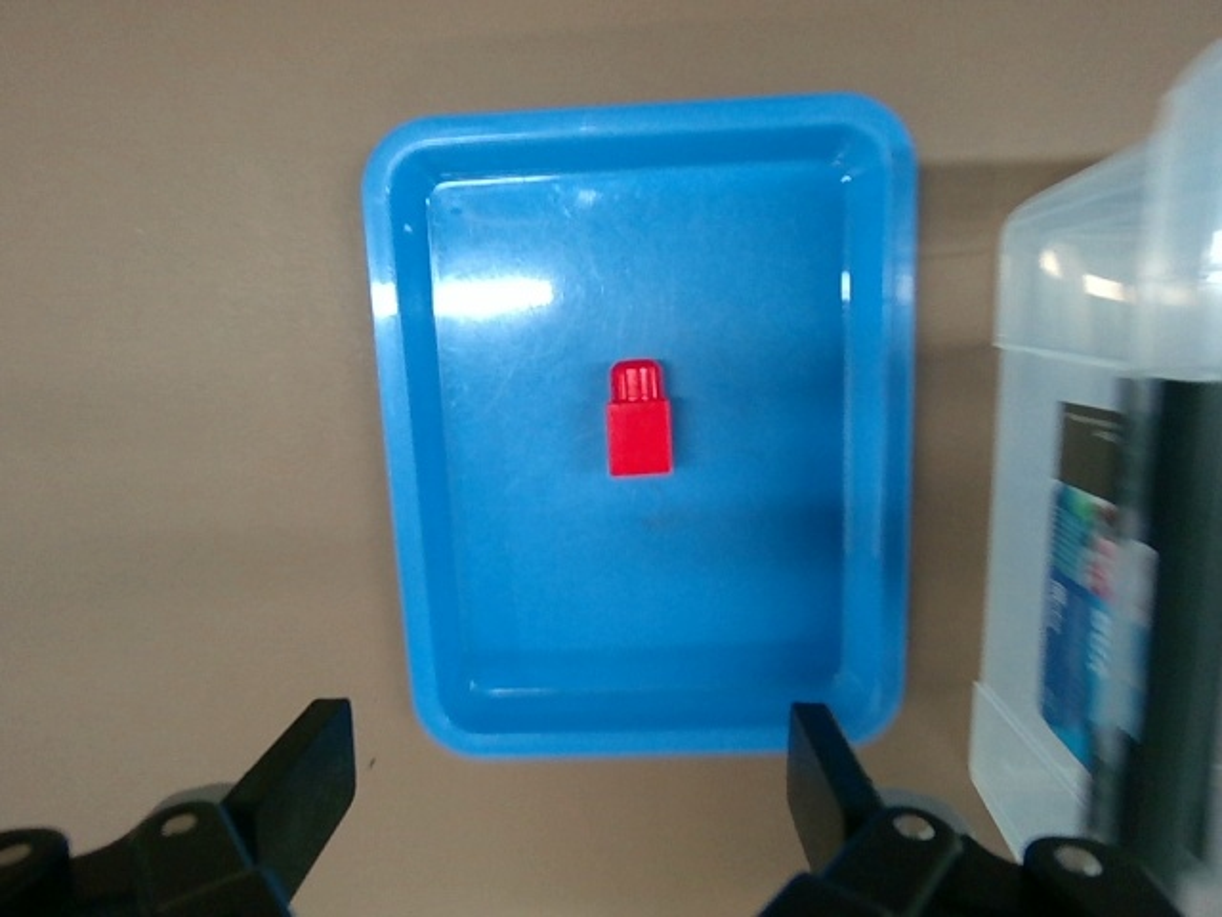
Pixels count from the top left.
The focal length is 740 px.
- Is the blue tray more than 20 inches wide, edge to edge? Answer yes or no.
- No.
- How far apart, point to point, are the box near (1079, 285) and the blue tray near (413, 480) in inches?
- Approximately 12.3 inches.
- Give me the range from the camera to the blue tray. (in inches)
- Approximately 15.1 inches.
